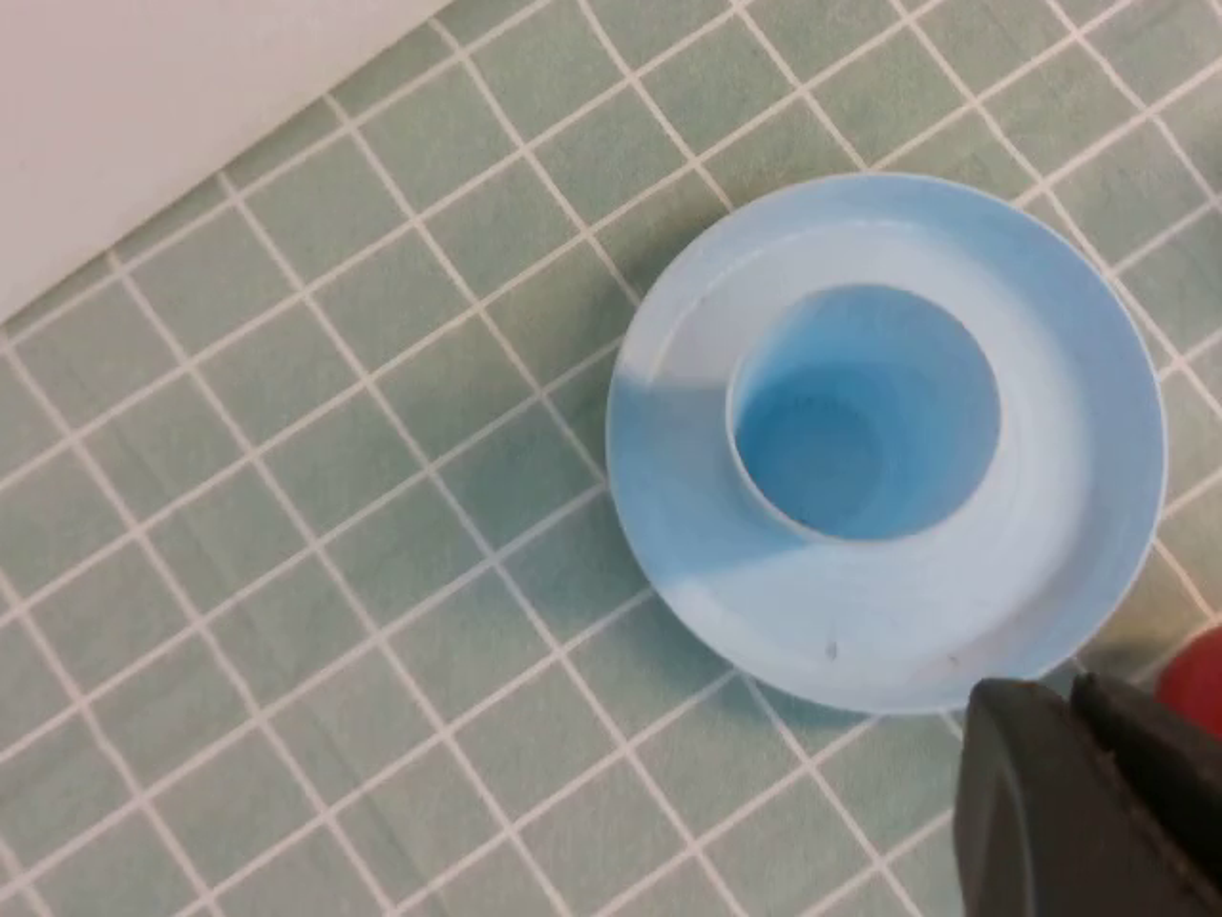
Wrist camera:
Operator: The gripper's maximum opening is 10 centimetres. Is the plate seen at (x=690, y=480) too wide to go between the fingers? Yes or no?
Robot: Yes.
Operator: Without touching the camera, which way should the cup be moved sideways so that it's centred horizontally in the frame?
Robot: Left.
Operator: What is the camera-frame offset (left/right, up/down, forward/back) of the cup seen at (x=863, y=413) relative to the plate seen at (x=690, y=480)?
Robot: Right: 6.3 centimetres, up: 2.4 centimetres, forward: 0.3 centimetres.
